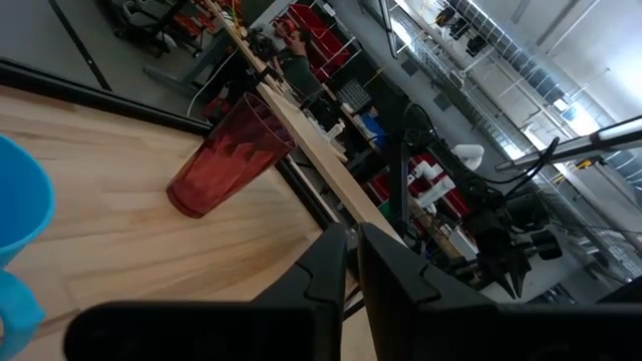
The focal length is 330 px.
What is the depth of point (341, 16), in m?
4.842
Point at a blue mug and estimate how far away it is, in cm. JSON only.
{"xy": [27, 201], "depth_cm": 17.4}
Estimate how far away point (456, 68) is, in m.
4.336
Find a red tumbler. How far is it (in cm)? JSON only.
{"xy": [248, 143], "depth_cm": 37.6}
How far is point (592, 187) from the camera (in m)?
3.637
